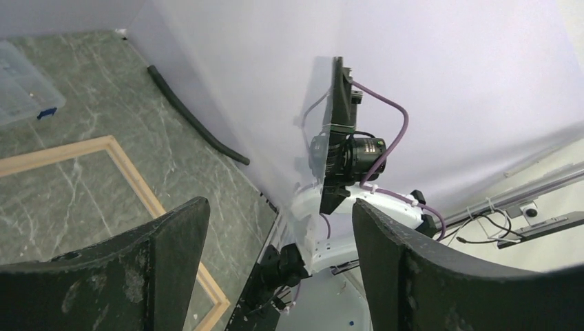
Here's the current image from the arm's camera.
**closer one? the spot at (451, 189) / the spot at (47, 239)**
The spot at (47, 239)

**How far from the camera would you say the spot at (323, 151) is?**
~41.5 cm

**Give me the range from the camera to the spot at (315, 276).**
~94.7 cm

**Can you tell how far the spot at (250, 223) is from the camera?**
~84.6 cm

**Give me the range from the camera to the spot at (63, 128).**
~56.3 cm

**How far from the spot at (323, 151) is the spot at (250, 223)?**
~49.4 cm

